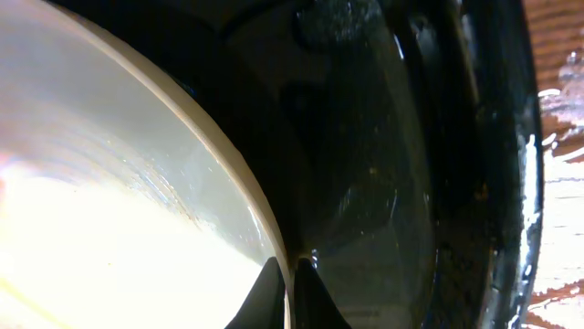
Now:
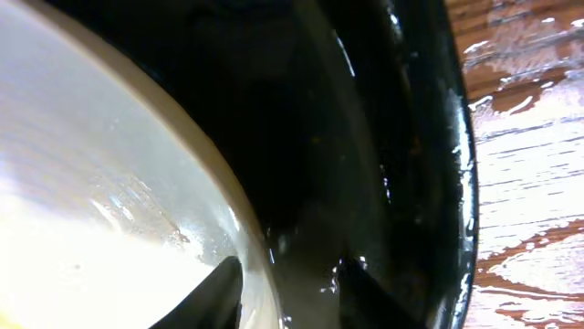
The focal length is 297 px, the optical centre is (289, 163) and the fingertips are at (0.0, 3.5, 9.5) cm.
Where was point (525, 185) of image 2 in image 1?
[571, 233]
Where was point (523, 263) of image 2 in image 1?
[566, 307]
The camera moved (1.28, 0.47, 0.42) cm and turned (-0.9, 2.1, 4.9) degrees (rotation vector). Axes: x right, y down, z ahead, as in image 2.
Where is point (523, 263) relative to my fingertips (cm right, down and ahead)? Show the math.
Same point in image 1: (566, 307)
Lens distortion: small
Without the rotation = (566, 307) rotated by (0.9, -2.1, -4.9) degrees = (555, 274)
Disparity in x = 555 - 523 = 32 px
Pixels from centre = 555 - 289 = 266 px
Depth = (focal length * move right - pixels from centre * move ahead) / disparity = (297 * 1.28 - 266 * 0.42) / 32 = (380.16 - 111.72) / 32 = 268.44 / 32 = 8.4 cm
Right of the camera = (x - centre x) * depth / focal length = (523 - 289) * 8.4 / 297 = 6.6 cm
Down from the camera = (y - centre y) * depth / focal length = (263 - 163) * 8.4 / 297 = 2.8 cm
Offset = (right, down, depth) - fingertips = (6.6, 2.8, 8.4) - (0.0, 3.5, 9.5) = (6.6, -0.7, -1.1) cm
Would closing now pinch that exact spot? no
